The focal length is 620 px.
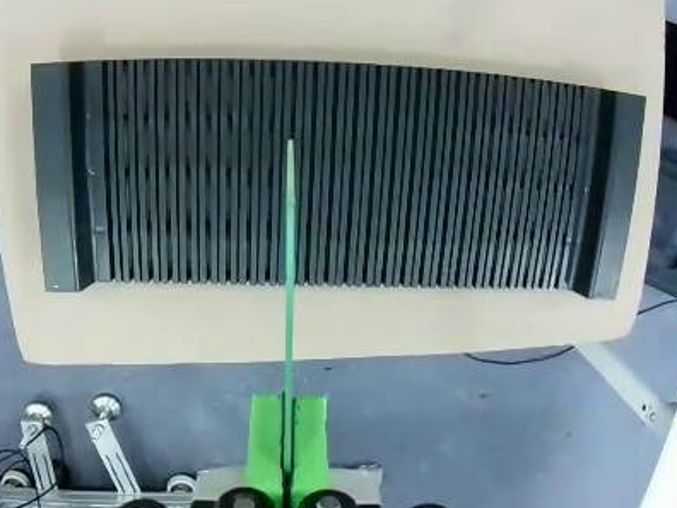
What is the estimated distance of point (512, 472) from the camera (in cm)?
176.4

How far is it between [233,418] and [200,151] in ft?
4.11

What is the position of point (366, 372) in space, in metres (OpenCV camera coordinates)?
(0.077, 0.310, 1.588)

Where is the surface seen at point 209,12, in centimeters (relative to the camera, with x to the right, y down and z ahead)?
(-9.7, -18.9, 44.3)

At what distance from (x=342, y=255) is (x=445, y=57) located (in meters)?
0.18

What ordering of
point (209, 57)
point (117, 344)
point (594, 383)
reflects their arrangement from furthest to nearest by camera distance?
point (594, 383) → point (117, 344) → point (209, 57)

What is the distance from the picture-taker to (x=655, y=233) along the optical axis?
4.419 ft

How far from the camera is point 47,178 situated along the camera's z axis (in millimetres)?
421

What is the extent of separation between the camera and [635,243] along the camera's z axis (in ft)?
1.80

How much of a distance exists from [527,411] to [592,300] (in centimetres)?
130.8

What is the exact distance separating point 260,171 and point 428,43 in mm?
171

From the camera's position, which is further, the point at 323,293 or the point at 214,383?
the point at 214,383

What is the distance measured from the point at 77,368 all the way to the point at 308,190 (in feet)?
4.10

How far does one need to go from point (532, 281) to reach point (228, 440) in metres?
1.27

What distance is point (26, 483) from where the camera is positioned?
1.49 metres

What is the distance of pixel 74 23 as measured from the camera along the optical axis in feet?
1.41

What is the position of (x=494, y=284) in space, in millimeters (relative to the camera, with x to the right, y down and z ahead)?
(137, 26, 519)

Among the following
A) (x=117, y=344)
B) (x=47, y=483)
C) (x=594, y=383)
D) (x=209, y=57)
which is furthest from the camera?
(x=594, y=383)

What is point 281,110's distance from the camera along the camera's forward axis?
17.78 inches

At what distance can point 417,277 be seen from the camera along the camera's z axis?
0.51 m

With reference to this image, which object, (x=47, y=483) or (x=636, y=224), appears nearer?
(x=636, y=224)

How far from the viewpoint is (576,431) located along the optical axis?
5.755 feet

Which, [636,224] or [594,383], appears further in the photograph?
[594,383]
